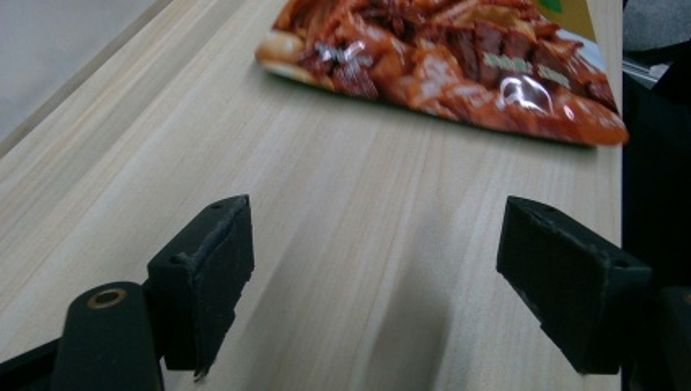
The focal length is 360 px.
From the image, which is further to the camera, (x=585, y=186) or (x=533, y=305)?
(x=585, y=186)

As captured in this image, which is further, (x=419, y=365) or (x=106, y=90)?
(x=106, y=90)

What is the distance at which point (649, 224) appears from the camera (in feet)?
0.744

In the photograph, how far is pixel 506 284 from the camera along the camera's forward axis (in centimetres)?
12.6

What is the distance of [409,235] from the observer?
0.131m

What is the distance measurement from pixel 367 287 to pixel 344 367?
2.6 centimetres

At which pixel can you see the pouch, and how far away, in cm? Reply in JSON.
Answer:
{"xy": [455, 65], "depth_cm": 15.7}

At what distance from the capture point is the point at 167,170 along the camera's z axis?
13.3 cm

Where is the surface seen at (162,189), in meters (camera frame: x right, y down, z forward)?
(-0.067, -0.002, 0.129)

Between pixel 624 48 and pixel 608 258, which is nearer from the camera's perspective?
pixel 608 258

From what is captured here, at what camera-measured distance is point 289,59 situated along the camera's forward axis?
0.154 meters

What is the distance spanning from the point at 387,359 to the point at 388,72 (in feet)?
0.375

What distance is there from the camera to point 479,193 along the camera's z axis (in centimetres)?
14.3

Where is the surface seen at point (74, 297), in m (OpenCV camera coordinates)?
(-0.085, 0.032, 0.110)

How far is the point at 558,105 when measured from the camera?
154mm

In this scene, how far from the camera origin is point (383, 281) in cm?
12.3

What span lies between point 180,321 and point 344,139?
9.9cm

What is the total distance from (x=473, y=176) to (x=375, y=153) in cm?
4.1
